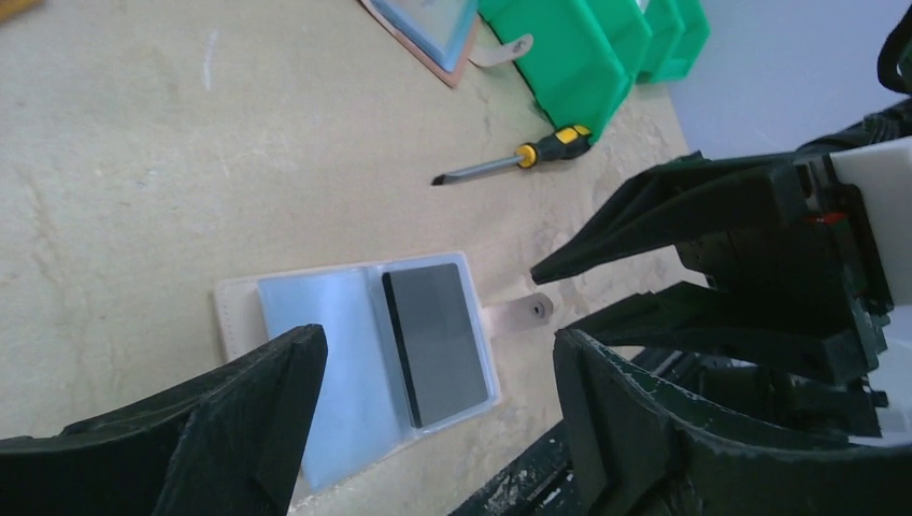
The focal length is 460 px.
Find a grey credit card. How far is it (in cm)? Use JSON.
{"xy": [426, 295], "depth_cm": 26.8}
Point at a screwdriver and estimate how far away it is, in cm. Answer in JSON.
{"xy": [565, 144], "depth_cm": 39.4}
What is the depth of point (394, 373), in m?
0.248
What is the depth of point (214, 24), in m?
0.237
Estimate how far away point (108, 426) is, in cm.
7.0
